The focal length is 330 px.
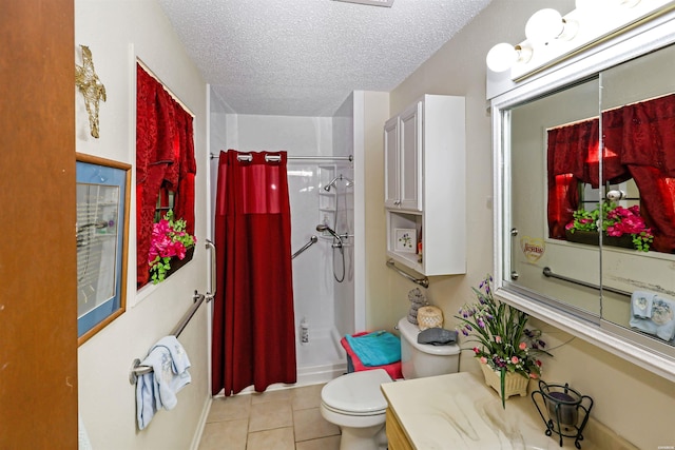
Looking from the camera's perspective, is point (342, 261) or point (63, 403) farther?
point (342, 261)

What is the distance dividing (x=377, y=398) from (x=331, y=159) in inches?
76.1

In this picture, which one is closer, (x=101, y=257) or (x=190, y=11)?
(x=101, y=257)

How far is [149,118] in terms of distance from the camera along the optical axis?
1.29 meters

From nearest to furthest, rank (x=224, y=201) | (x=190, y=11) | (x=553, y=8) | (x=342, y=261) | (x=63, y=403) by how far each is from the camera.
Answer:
1. (x=63, y=403)
2. (x=553, y=8)
3. (x=190, y=11)
4. (x=224, y=201)
5. (x=342, y=261)

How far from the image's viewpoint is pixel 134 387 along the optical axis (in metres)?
1.21

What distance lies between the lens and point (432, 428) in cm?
115

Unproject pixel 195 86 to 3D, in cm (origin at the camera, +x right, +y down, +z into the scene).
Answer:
(-91, -88, 212)

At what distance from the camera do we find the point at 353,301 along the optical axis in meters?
2.70

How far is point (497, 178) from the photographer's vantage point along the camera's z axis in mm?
1415

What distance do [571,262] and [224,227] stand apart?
2.29 meters

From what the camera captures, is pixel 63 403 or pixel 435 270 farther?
pixel 435 270

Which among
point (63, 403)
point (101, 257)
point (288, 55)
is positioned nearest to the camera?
point (63, 403)

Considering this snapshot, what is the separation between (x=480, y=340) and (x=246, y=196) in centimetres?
201

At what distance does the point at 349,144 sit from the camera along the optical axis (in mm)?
2740

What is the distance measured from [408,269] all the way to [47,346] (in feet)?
7.26

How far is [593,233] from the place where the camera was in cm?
104

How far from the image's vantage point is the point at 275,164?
2791mm

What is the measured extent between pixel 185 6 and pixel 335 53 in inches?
31.9

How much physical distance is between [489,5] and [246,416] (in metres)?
2.91

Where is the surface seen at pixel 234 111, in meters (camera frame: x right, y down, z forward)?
(-0.97, -1.07, 3.12)

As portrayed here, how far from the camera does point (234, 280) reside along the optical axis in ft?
8.74

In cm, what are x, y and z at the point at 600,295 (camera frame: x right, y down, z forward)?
(80, 21, 100)
